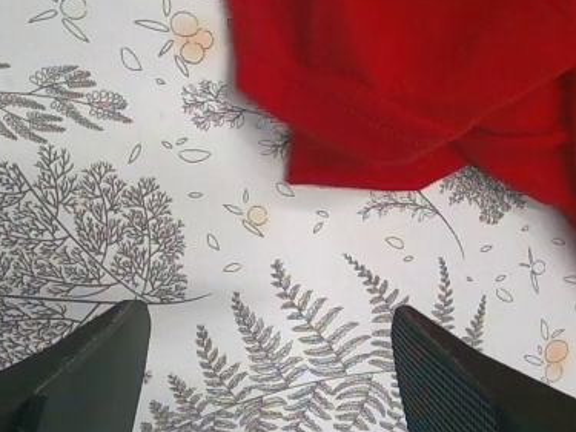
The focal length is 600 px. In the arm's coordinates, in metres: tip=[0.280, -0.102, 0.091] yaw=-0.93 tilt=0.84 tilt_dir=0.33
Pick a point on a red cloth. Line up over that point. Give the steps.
Red cloth: at (561, 31)
Spot straight below the gripper: (201, 276)
Error right in the picture ≈ 0.101 m
Error up in the picture ≈ 0.082 m
Picture right, in the arm's axes = (cos(yaw), sin(yaw)) = (cos(-0.93), sin(-0.93)) = (0.598, -0.802)
Picture up, in the arm's axes = (-sin(yaw), cos(yaw)) = (0.802, 0.598)
Move = error right × picture right + error up × picture up = 0.101 × (0.598, -0.802) + 0.082 × (0.802, 0.598) = (0.126, -0.032) m
Goal = tip + move = (0.280, -0.102) + (0.126, -0.032) = (0.406, -0.134) m
Distance to move = √(0.126² + (-0.032)²) = 0.130 m
Already lined up (within 0.02 m)? 0.130 ≥ 0.02, so no
